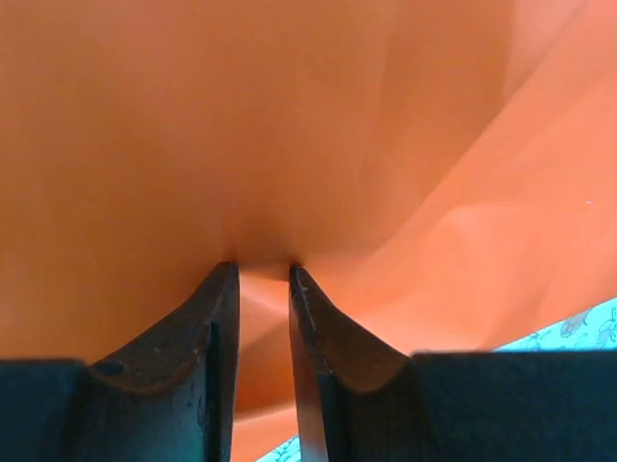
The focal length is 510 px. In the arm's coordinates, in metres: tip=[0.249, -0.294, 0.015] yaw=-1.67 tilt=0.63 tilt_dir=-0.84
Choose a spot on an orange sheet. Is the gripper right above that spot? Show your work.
Orange sheet: pixel (411, 99)
Where the gripper would land: (259, 270)
Error right in the image ≈ 0.041 m
Error up in the image ≈ 0.049 m
Image right, in the arm's axes = (cos(yaw), sin(yaw)) = (cos(-1.67), sin(-1.67)) = (-0.099, -0.995)
Image up, in the arm's axes = (-sin(yaw), cos(yaw)) = (0.995, -0.099)
Move = error right × image right + error up × image up = 0.041 × (-0.099, -0.995) + 0.049 × (0.995, -0.099) = (0.045, -0.046) m
Target = tip + move = (0.249, -0.294) + (0.045, -0.046) = (0.294, -0.340) m
Length of the move = √(0.045² + (-0.046)²) = 0.064 m
Lined up (within 0.02 m)? 0.064 ≥ 0.02, so no
